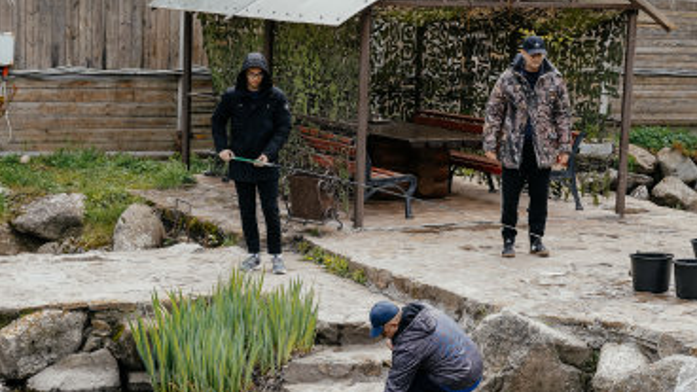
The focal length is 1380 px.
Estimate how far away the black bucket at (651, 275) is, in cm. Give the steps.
Edge pixels: (630, 272), (671, 272)
Actual span ≈ 29.4 cm
Apparent span = 671 − 630 = 41 px
Depth = focal length × actual span / apparent span = 1380 × 29.4 / 41 = 989.6 cm
